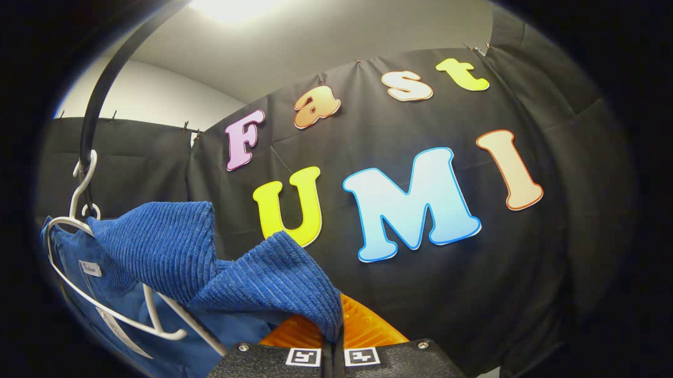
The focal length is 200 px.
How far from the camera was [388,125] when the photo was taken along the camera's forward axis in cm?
64.9

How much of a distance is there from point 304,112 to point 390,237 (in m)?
0.696

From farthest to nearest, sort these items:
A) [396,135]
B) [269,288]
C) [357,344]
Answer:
[396,135], [269,288], [357,344]

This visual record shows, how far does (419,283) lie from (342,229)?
0.296m

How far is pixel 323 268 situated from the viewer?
0.582 metres

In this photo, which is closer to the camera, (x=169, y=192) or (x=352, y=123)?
(x=352, y=123)

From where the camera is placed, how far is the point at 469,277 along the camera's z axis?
0.410 meters

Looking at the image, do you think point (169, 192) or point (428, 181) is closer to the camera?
point (428, 181)

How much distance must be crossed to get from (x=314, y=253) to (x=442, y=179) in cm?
48.1

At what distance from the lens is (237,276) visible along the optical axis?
0.090 metres

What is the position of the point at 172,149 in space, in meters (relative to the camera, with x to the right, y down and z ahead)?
(-1.055, -0.321, 0.937)

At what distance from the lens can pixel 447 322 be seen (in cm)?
37.9

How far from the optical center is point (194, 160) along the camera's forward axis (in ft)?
3.288

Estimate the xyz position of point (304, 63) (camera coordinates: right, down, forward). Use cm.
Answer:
(-36.5, -168.8, 186.9)

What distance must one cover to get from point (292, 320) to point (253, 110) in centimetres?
115.9

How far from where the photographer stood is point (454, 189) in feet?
1.637

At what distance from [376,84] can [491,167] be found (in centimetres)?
58.6

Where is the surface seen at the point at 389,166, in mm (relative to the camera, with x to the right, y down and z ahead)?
(164, -79, 600)

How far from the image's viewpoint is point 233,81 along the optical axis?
181.0 centimetres

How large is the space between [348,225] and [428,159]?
0.339 meters

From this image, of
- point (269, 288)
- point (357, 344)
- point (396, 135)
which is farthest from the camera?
point (396, 135)

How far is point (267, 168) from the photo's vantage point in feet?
2.749
